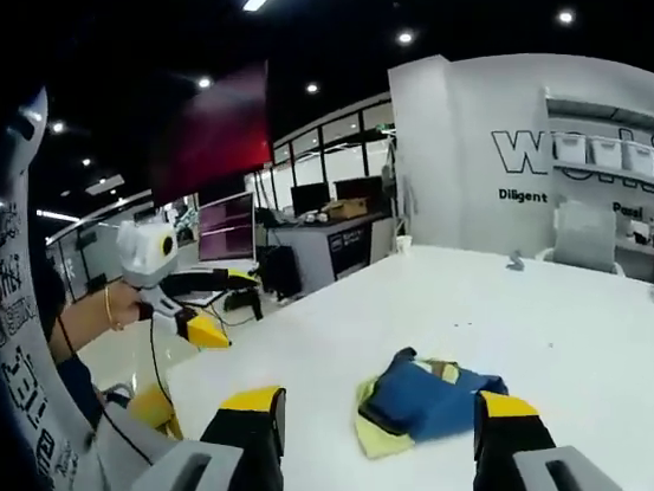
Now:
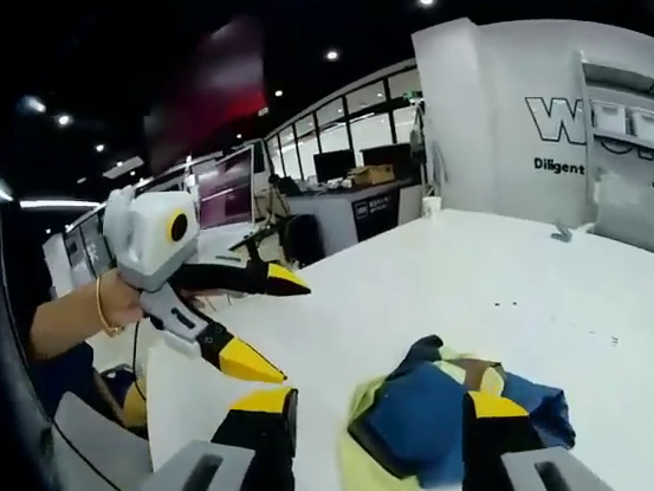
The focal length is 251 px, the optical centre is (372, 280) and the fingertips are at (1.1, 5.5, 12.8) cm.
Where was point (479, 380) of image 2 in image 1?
[442, 371]
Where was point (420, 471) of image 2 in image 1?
[410, 429]
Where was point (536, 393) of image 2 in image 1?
[481, 378]
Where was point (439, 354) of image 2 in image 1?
[413, 358]
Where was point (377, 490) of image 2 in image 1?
[384, 445]
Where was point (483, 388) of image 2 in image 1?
[444, 376]
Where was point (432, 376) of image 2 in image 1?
[410, 368]
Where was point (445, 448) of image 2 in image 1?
[424, 410]
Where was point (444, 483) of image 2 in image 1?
[427, 436]
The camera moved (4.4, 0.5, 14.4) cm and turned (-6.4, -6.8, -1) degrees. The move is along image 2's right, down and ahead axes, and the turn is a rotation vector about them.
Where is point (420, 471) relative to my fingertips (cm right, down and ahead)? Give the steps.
Same point in image 1: (410, 429)
Lens distortion: too large to triangulate
Estimated depth ≈ 16.9 cm
Right of the camera ≈ 4.2 cm
Down from the camera ≈ 16.7 cm
Offset = (right, down, depth) - fingertips = (4.2, 16.7, 16.9) - (1.1, 5.5, 12.8) = (3.1, 11.2, 4.1) cm
Between the fingers? no
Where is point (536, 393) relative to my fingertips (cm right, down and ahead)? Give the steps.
Same point in image 1: (481, 378)
Lens distortion: too large to triangulate
Estimated depth ≈ 19.4 cm
Right of the camera ≈ 16.5 cm
Down from the camera ≈ 11.4 cm
Offset = (right, down, depth) - fingertips = (16.5, 11.4, 19.4) - (1.1, 5.5, 12.8) = (15.4, 5.9, 6.6) cm
Between the fingers? no
